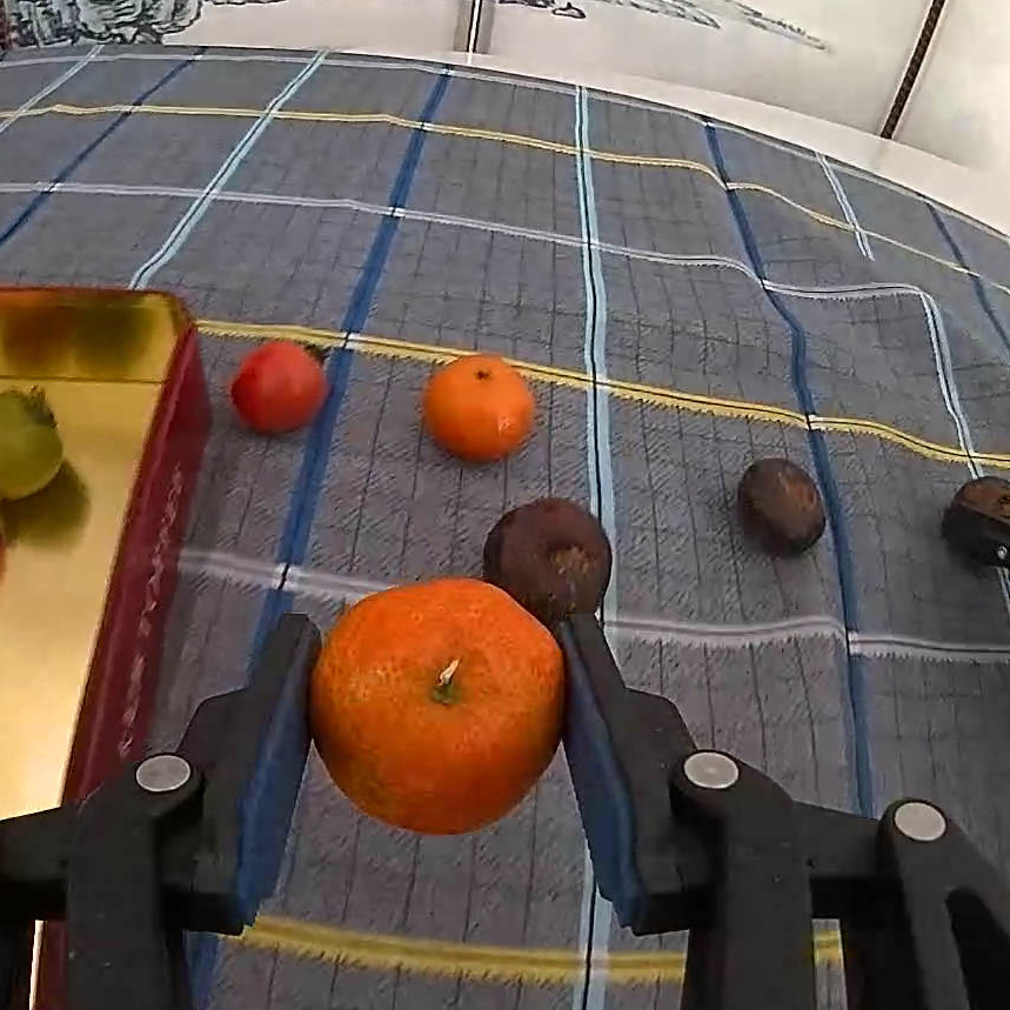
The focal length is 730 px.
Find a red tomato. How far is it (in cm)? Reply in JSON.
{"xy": [276, 390], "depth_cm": 24.9}
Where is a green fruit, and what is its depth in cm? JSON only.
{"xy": [15, 449], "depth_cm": 21.4}
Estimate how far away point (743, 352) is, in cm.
31.8
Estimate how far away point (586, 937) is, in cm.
16.3
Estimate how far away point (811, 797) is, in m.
0.188
